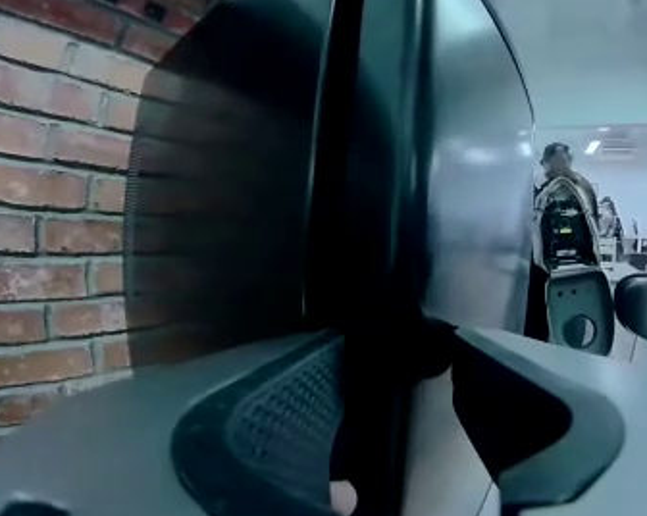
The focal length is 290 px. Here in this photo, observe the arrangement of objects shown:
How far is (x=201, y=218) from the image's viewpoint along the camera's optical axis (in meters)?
0.162

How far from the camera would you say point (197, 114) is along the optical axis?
16.0cm

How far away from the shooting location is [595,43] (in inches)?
62.16

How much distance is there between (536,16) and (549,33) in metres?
0.359

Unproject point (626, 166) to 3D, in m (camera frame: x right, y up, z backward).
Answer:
(3.906, 0.977, -2.385)

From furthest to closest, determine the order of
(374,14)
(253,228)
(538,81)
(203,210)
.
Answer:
(538,81)
(203,210)
(253,228)
(374,14)

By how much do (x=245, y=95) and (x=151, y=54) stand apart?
410 millimetres

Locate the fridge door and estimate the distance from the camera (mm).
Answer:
(438, 133), 85 mm

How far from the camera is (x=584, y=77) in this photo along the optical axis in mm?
1817

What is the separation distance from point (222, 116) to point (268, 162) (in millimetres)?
50

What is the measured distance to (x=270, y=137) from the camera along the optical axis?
11.6 cm

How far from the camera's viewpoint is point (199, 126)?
0.519ft

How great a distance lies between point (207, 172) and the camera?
154 mm

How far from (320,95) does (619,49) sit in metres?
3.714

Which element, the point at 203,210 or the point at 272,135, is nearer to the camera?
the point at 272,135

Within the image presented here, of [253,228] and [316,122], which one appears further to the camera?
[253,228]

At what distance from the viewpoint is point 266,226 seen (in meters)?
0.122

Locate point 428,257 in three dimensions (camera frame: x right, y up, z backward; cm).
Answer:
(3.4, -0.1, -9.3)
